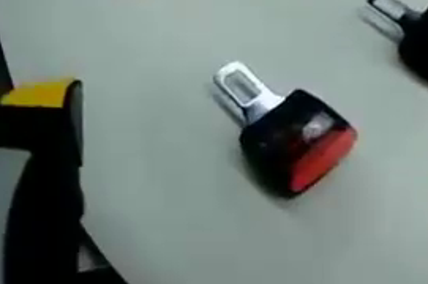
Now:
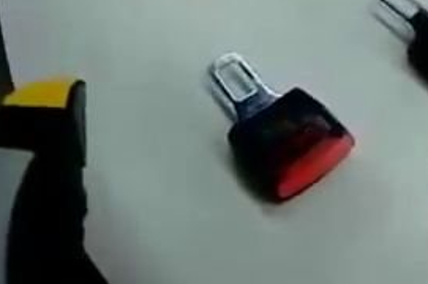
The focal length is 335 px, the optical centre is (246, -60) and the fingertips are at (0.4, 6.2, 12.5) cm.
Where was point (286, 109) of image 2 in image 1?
[291, 109]
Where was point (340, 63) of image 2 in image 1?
[335, 65]
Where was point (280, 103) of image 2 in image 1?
[284, 104]
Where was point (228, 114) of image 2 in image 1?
[236, 119]
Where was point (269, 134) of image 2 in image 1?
[277, 134]
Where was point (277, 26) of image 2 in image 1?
[273, 34]
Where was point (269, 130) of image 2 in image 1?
[277, 130]
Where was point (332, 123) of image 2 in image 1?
[335, 119]
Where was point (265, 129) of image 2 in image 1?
[273, 129]
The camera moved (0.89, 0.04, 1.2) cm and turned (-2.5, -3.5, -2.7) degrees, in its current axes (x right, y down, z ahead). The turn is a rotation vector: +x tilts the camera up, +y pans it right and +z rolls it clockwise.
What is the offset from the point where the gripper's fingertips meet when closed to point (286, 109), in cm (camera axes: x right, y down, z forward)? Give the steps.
Match in image 1: (291, 109)
Lens distortion: noticeable, but triangulation still works here
With the camera's turn undone = (291, 109) rotated by (2.5, 3.5, 2.7) degrees = (303, 95)
Parallax in x = 303 − 286 = 17 px
Pixels from centre = 303 − 246 = 57 px
Depth = (focal length × move right − pixels from centre × move ahead) / parallax = (335 × 0.89 − 57 × 1.2) / 17 = (298.15 − 68.4) / 17 = 229.75 / 17 = 13.5 cm
Right of the camera ≈ 1.8 cm
Down from the camera ≈ 7.6 cm
Offset = (right, down, depth) − fingertips = (1.8, 7.6, 13.5) − (0.4, 6.2, 12.5) = (1.4, 1.4, 1.0) cm
If I closed now, would that point be between the fingertips? maybe
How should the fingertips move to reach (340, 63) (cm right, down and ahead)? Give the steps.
Match in image 1: (335, 65)
Lens distortion: too large to triangulate
Depth ≈ 18.9 cm
Right of the camera ≈ 5.7 cm
Down from the camera ≈ 7.6 cm
Offset = (right, down, depth) − fingertips = (5.7, 7.6, 18.9) − (0.4, 6.2, 12.5) = (5.3, 1.4, 6.4) cm
If I closed now, would that point be between the fingertips? no
